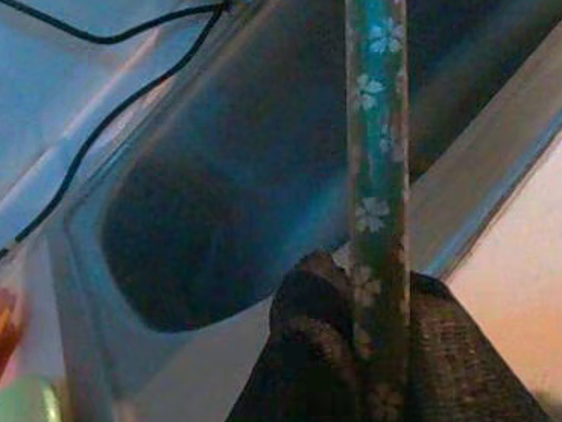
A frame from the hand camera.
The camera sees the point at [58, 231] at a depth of 47.2 cm.
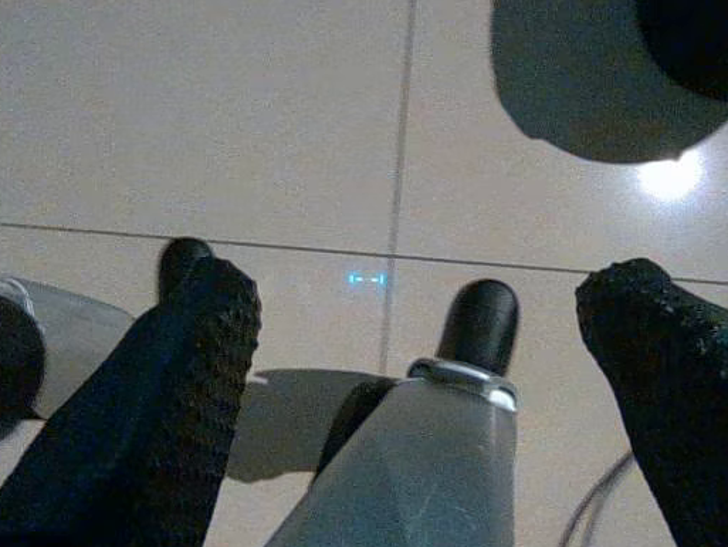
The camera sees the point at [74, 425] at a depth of 6.5 cm.
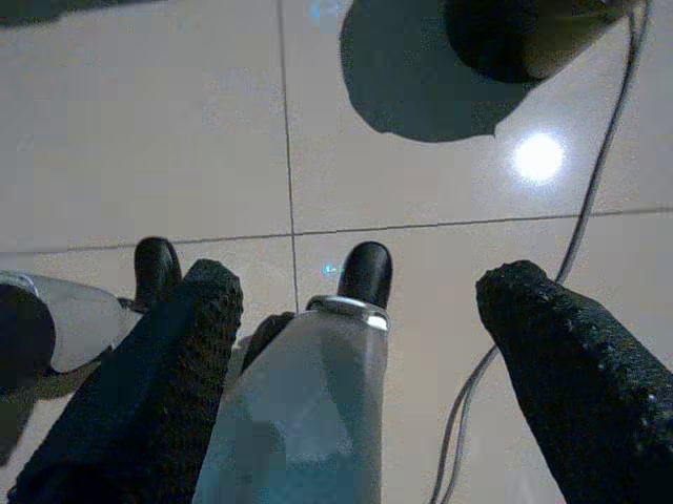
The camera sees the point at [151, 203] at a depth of 67.0 cm.
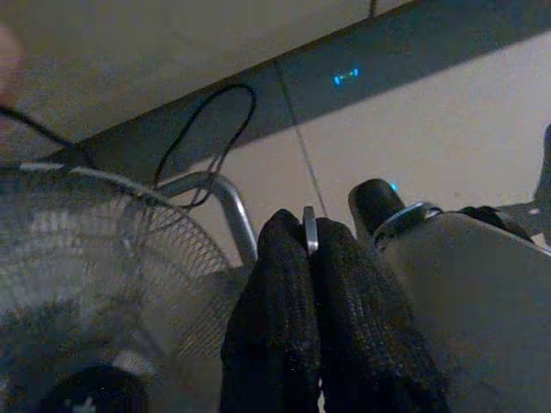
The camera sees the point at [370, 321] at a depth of 6.1 cm.
